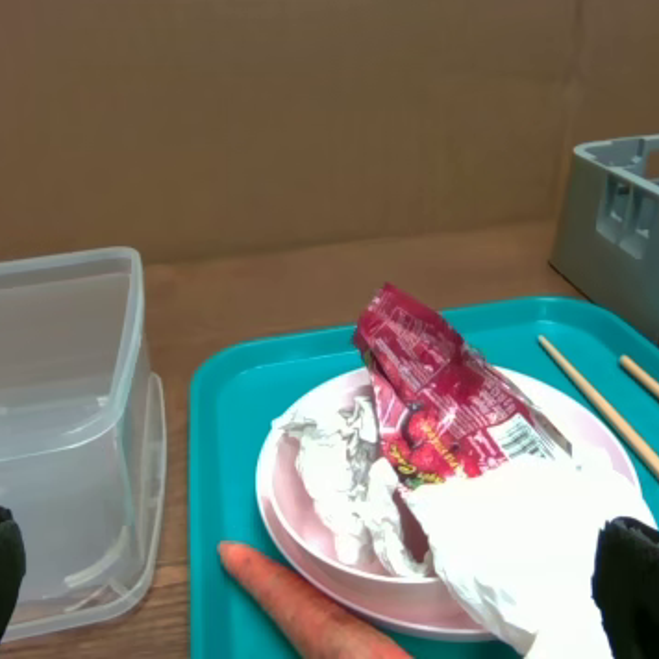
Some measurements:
| gripper aim correction toward the carrot (cm; positive means right and up) | [0, -13] |
| the large teal plastic tray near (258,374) lateral side relative to the gripper | left |
| fingertip plane to the large teal plastic tray (cm) | 30 |
